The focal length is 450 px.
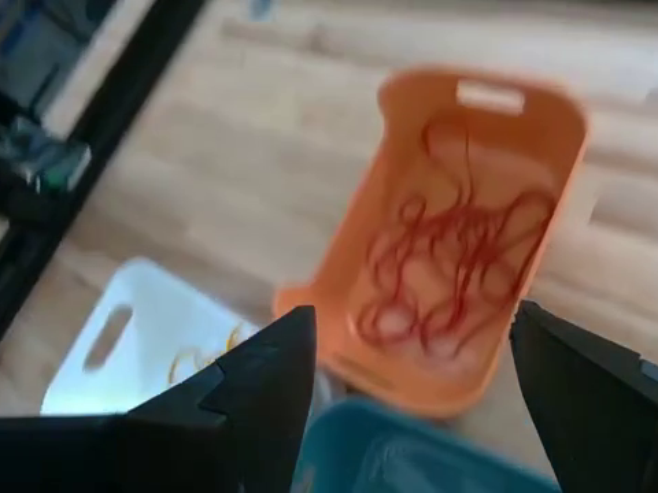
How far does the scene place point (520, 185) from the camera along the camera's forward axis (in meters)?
0.319

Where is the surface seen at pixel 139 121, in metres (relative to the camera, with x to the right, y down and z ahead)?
(-0.227, -0.152, 0.566)

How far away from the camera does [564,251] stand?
29.3cm

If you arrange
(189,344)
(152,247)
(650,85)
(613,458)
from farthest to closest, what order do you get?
(152,247) → (189,344) → (650,85) → (613,458)

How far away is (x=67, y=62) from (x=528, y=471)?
2.842m

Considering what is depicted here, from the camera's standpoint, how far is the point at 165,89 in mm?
565

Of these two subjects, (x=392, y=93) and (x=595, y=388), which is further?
(x=392, y=93)

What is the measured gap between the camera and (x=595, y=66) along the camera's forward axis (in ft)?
1.066

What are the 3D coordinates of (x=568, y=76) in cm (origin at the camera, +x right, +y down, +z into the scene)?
(18.9, -13.5, 33.3)

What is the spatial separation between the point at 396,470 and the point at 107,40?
66.9 cm

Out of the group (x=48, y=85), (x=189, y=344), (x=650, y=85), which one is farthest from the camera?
(x=48, y=85)

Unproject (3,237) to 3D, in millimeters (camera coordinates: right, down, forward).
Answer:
(-381, -11, 568)

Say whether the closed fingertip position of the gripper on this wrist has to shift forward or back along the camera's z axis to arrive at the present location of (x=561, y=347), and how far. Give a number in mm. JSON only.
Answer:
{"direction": "back", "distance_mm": 30}

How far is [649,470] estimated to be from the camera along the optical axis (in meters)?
0.056

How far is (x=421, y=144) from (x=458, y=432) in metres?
0.216

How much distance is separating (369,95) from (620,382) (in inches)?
15.41

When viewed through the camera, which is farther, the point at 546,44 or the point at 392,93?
the point at 546,44

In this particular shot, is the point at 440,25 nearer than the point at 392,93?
No

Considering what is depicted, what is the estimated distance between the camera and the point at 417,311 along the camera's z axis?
1.065ft

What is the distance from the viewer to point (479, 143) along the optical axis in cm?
33.4

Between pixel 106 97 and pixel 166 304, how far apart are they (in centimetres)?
34.1

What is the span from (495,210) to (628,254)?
0.093m

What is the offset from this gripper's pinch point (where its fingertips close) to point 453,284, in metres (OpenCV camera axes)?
(0.068, 0.009, 0.212)

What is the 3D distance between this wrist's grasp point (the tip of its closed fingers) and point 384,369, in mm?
210

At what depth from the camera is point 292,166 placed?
1.416 ft

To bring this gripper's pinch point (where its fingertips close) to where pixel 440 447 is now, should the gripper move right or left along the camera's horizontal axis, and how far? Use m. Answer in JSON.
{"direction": "right", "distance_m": 0.050}

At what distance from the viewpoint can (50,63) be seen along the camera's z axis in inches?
98.86
